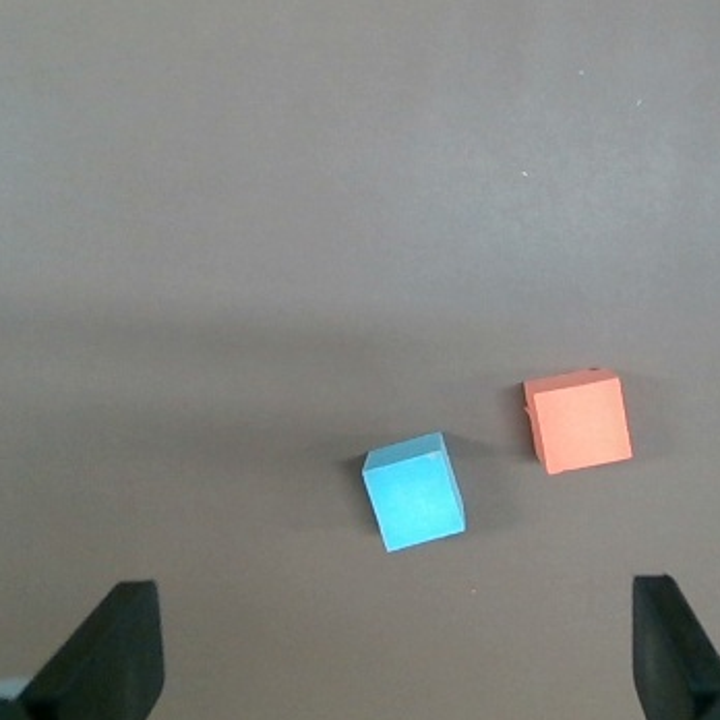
### How far forward is the orange block @ (578, 408), measured from the fingertips along where the gripper points?
39.2 centimeters

### Say whether the blue block @ (412, 489) is less than 19 centimeters from the pincer tips. Return a boolean.
false

### How far should the hand move laterally to line up with the orange block @ (578, 408)?
right: 10.3 centimeters

